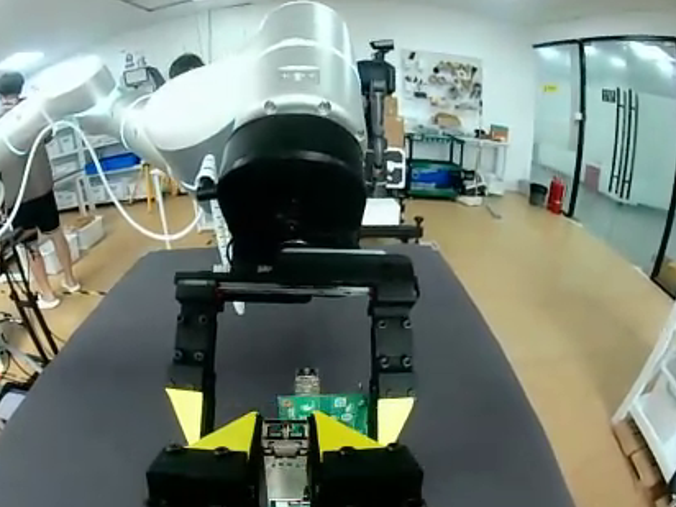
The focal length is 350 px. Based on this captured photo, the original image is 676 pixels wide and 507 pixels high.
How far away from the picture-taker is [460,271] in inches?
90.17

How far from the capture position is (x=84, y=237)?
2638 mm

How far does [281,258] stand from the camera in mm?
181

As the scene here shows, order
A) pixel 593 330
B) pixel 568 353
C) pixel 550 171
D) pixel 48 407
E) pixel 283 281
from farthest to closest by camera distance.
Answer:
pixel 550 171, pixel 593 330, pixel 568 353, pixel 48 407, pixel 283 281

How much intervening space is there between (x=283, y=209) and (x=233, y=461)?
11.1 centimetres

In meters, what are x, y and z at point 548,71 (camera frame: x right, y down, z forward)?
(2.832, -2.466, 3.496)

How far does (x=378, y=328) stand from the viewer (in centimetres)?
17.7

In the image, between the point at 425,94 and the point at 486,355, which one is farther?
the point at 425,94

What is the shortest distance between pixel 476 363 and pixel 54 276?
3.139 meters

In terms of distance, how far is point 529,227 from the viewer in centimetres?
316.2

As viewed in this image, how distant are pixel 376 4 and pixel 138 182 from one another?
3665mm

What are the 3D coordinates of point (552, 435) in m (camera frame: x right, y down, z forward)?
(0.881, 0.681, 1.045)

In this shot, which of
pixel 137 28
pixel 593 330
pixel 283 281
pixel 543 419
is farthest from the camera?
pixel 137 28

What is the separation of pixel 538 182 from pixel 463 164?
3.931ft

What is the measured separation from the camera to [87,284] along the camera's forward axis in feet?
6.890

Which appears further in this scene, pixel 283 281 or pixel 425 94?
pixel 425 94

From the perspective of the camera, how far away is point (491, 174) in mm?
4256

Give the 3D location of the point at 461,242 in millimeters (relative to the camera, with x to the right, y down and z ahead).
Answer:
(1030, -112, 2761)

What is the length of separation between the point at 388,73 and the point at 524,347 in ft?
6.495

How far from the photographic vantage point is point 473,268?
92.20 inches

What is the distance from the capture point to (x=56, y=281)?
84.53 inches

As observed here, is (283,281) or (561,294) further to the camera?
(561,294)

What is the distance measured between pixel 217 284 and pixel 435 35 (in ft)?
14.760
